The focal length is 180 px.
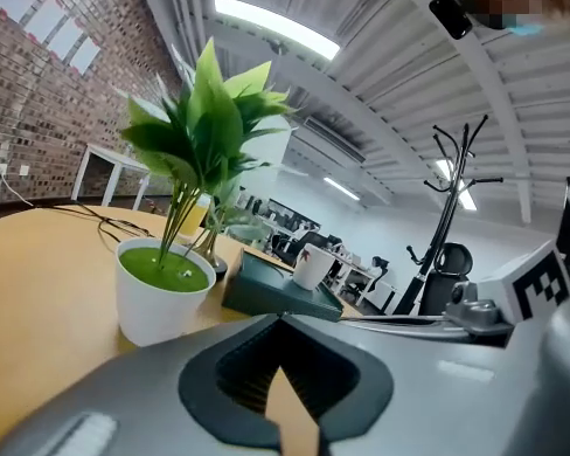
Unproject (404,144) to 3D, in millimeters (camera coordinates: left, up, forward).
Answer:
(-1986, 1380, 2489)

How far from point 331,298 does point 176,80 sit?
149.70 inches

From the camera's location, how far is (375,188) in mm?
4427

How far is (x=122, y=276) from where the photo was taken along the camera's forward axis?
11.7cm

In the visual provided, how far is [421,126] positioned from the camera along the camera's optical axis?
2.017 m

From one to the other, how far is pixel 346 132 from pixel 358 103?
3.291 feet

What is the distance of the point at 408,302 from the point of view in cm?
60.9

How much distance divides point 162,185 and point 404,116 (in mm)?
5140

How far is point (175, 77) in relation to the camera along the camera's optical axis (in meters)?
2.151

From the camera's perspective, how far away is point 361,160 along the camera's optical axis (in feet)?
10.696

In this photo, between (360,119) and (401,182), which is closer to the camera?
(360,119)

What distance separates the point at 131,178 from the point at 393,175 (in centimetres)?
536.1

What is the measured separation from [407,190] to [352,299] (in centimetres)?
298.5

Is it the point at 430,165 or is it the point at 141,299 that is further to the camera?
the point at 430,165

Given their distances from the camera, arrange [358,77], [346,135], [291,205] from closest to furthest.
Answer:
[358,77] < [346,135] < [291,205]

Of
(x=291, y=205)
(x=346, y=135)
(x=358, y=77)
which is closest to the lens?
(x=358, y=77)

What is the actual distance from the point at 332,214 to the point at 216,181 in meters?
5.225

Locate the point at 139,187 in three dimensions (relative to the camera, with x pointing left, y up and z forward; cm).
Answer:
(286.2, 80.9, 285.4)

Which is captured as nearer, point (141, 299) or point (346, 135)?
point (141, 299)

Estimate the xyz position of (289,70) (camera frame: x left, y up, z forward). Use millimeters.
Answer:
(-73, 2071, 1895)

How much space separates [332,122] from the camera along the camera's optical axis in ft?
9.931

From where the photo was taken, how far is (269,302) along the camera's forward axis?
0.980 feet

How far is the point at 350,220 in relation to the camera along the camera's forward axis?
5145mm
